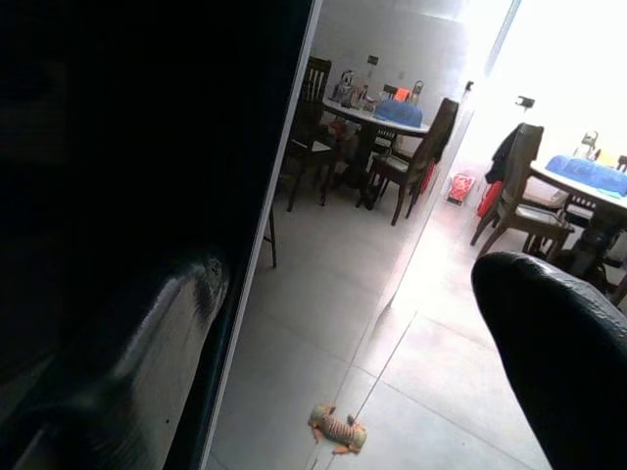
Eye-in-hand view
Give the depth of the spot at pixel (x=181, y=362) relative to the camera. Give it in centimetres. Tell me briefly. The spot at pixel (x=181, y=362) sits about 7.5 cm away.
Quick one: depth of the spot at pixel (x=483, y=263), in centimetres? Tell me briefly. 10.4 cm.
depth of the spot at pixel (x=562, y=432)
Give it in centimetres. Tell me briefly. Roughly 7.1 cm.
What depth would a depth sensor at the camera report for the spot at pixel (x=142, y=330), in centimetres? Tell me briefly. Depth: 6.0 cm.
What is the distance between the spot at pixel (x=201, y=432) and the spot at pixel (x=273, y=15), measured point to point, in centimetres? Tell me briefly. The distance is about 11.8 cm.
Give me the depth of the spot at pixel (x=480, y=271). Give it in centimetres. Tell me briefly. Maybe 10.2 cm.
